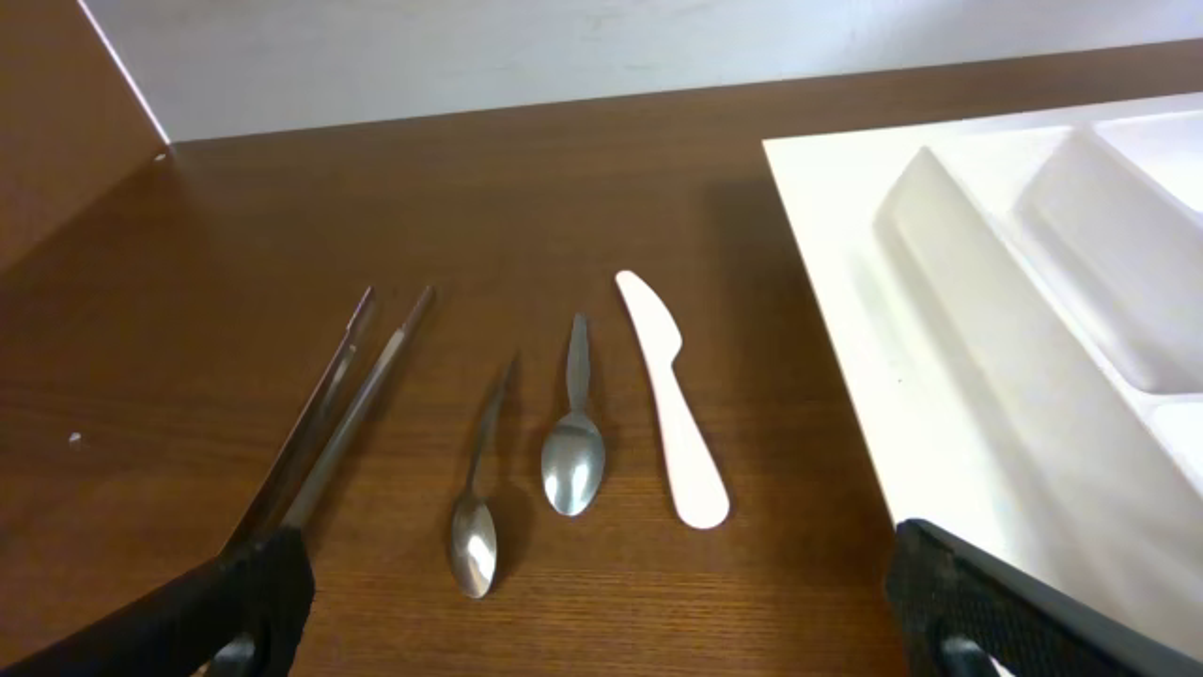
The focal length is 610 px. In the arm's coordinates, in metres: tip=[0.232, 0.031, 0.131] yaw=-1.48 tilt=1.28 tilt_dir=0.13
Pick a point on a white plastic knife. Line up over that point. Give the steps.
White plastic knife: pixel (671, 407)
Where the gripper would land: below the picture
Gap right in the picture ≈ 0.016 m
Gap up in the picture ≈ 0.149 m
Picture right, in the arm's axes = (cos(yaw), sin(yaw)) = (cos(-1.48), sin(-1.48)) = (0.091, -0.996)
Picture up, in the arm's axes = (-sin(yaw), cos(yaw)) = (0.996, 0.091)
Move = gap right * picture right + gap up * picture up = 0.016 * (0.091, -0.996) + 0.149 * (0.996, 0.091) = (0.150, -0.002) m
Goal = tip + move = (0.232, 0.031) + (0.150, -0.002) = (0.382, 0.029) m
Length of the move = sqrt(0.150^2 + (-0.002)^2) = 0.150 m
Lined up before moving (within 0.02 m)? 0.150 >= 0.02, so no
